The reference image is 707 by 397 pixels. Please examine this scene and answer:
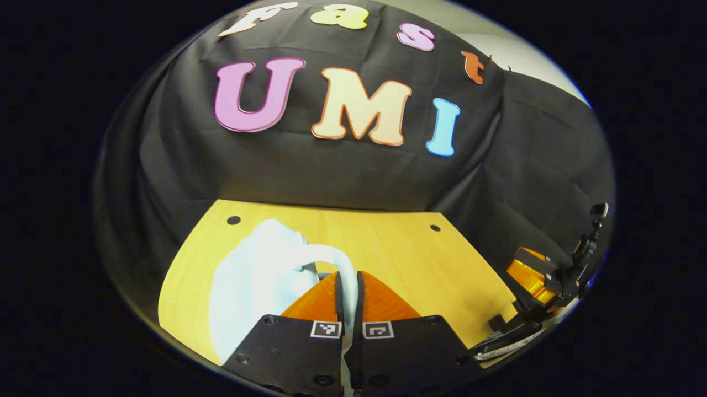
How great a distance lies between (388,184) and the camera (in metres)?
0.66

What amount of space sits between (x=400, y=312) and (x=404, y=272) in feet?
1.38

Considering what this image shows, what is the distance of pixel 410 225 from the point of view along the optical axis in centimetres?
67.3

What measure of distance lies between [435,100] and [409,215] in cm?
55.8

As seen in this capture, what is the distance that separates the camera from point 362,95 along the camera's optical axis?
45.1 cm

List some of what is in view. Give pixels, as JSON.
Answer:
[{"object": "suitcase handle", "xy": [331, 259]}]

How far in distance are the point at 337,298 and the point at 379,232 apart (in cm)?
52.1

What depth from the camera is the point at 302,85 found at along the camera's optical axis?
402 millimetres

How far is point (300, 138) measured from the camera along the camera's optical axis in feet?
1.65

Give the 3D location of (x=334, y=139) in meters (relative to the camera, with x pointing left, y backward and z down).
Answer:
(0.055, -0.522, -0.225)

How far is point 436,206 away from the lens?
797 mm

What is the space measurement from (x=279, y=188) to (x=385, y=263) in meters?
0.45

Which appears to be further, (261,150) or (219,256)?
(261,150)

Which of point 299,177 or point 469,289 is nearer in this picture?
point 469,289

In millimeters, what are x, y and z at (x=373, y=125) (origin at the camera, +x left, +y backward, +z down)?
(-66, -518, -279)

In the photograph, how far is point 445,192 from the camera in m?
0.75

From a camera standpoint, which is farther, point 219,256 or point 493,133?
point 493,133

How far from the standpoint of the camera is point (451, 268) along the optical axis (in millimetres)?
472
